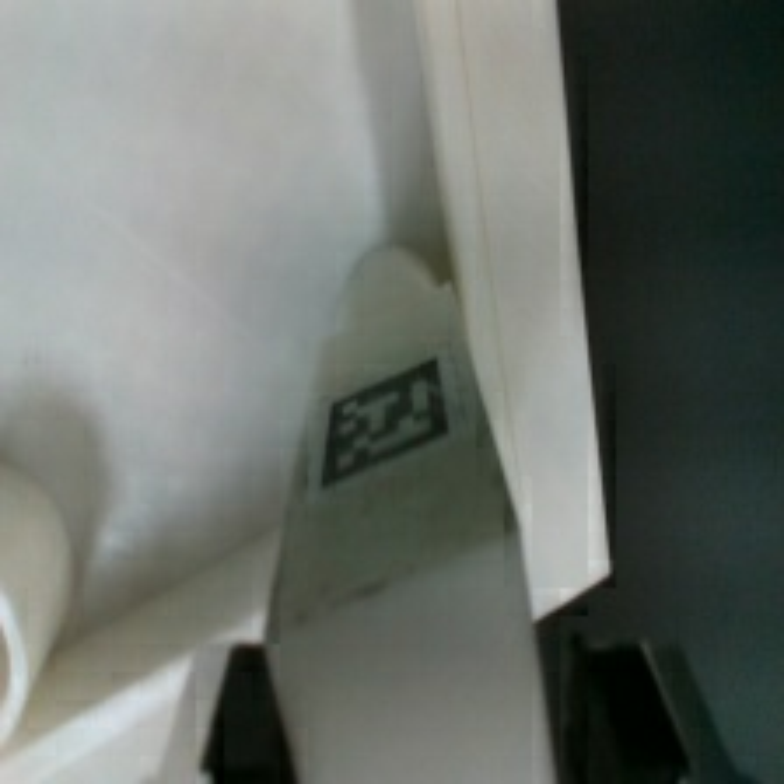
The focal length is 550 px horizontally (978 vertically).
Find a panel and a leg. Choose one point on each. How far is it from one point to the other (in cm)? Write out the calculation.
Panel: at (176, 246), depth: about 14.5 cm
Leg: at (393, 491), depth: about 6.9 cm
Gap across the image: about 6.4 cm
Depth gap = 14.5 - 6.9 = 7.6 cm
Straight-line distance = sqrt(gap across the image^2 + depth gap^2) = sqrt(6.4^2 + 7.6^2) = 9.9 cm
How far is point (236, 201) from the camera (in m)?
0.144
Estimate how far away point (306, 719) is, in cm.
6.8
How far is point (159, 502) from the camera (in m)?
0.157
